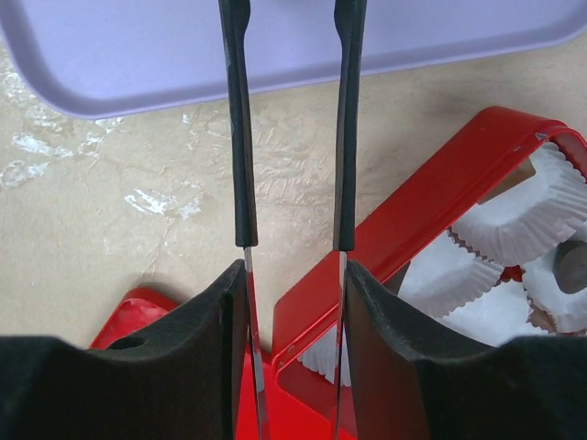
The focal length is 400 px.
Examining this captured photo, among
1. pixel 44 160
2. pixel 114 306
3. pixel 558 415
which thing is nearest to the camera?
pixel 558 415

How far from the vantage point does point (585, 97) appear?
0.227m

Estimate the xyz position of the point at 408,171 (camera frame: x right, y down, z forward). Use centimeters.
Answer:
(7.0, -2.9, 24.2)

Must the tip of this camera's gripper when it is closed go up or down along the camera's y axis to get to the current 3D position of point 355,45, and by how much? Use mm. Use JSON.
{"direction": "up", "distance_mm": 75}

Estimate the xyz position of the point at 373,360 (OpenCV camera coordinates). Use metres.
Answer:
(0.017, 0.030, 0.083)

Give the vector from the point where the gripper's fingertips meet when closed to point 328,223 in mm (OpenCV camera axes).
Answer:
(21, -16, 104)

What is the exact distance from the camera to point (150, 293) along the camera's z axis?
26.1 centimetres

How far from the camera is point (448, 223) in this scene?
0.186 m

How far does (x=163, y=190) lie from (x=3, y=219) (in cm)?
10.4

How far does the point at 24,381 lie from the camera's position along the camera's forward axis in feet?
0.106

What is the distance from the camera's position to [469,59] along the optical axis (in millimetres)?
218

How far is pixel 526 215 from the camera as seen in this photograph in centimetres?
24.3

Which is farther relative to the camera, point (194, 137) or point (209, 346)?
point (194, 137)

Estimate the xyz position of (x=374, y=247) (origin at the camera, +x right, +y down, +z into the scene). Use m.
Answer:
(0.045, 0.015, 0.219)

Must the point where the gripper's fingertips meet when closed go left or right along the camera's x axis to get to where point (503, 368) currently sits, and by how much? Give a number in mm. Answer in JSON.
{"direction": "right", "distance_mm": 19}

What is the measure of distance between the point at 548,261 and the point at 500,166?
11.1 cm

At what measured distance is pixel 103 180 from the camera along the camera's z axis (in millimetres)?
241

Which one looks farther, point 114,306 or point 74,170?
point 114,306

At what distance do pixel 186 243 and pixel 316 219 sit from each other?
0.085 meters

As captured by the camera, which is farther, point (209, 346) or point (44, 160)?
point (44, 160)

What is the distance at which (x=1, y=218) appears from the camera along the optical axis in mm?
249

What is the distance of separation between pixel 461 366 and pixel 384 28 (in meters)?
0.205

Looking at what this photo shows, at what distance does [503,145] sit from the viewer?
18.8 centimetres

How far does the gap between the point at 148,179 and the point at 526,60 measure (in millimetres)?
227

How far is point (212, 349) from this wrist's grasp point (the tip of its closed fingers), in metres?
0.073

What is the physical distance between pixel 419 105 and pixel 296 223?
0.101m

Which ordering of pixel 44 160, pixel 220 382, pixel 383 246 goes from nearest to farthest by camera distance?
pixel 220 382 → pixel 383 246 → pixel 44 160
